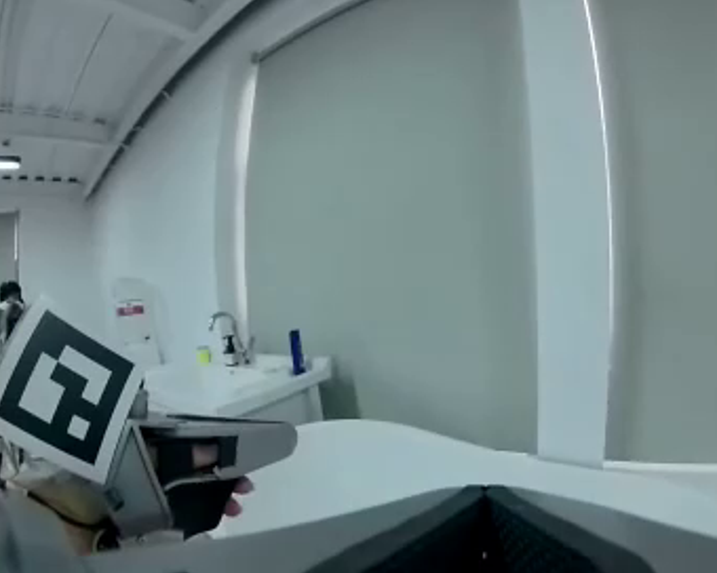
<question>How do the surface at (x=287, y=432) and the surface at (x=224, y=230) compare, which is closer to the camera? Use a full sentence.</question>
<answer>Measured from the camera, the closer of the surface at (x=287, y=432) and the surface at (x=224, y=230) is the surface at (x=287, y=432).</answer>
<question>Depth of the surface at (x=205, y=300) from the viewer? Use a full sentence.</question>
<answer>The z-distance from the camera to the surface at (x=205, y=300) is 1.903 m.</answer>
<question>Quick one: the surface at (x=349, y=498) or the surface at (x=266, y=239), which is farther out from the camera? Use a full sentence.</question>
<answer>In this photo, of the surface at (x=266, y=239) and the surface at (x=349, y=498), the more distant one is the surface at (x=266, y=239).</answer>
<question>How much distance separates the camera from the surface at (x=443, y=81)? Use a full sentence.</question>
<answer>The estimated depth of the surface at (x=443, y=81) from the camera is 1.134 m.</answer>
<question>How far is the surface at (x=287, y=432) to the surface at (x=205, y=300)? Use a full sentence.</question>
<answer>Going straight from the surface at (x=287, y=432) to the surface at (x=205, y=300) covers 1.862 m.</answer>
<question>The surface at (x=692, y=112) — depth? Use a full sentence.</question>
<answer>The estimated depth of the surface at (x=692, y=112) from the camera is 0.573 m.</answer>
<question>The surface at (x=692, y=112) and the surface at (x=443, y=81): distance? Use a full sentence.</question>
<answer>Between the surface at (x=692, y=112) and the surface at (x=443, y=81), the distance is 0.893 m.</answer>
